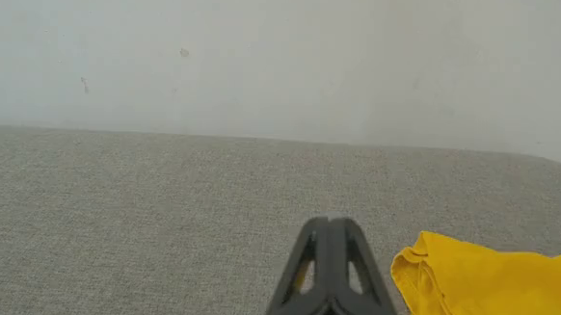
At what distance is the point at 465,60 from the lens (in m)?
0.528

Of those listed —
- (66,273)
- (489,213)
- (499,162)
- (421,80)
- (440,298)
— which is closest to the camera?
(440,298)

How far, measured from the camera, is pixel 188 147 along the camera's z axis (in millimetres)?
443

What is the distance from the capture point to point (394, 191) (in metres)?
0.378

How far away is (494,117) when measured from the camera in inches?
21.97

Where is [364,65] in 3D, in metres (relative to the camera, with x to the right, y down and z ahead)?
(0.098, -0.107, 0.547)

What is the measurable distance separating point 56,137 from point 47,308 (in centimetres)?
23.7

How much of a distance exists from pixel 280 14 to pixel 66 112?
0.991 feet

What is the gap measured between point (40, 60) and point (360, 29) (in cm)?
37.9

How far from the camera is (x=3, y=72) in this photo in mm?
610

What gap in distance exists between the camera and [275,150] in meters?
0.437

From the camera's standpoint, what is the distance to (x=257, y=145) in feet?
1.476

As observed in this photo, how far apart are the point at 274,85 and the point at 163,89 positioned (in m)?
0.135

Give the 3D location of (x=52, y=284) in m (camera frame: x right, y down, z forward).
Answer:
(-0.128, 0.072, 0.278)

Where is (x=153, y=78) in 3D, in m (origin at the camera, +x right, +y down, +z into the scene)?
(-0.151, -0.095, 0.590)

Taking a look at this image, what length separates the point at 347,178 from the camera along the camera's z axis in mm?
393

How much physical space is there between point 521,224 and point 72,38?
517 mm

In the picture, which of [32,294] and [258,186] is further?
[258,186]

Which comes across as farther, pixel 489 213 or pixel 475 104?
pixel 475 104

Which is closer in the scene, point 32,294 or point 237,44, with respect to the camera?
point 32,294

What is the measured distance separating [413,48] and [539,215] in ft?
0.811

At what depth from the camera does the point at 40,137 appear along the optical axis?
0.462 metres

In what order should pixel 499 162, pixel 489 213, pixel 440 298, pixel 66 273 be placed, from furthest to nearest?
pixel 499 162, pixel 489 213, pixel 66 273, pixel 440 298
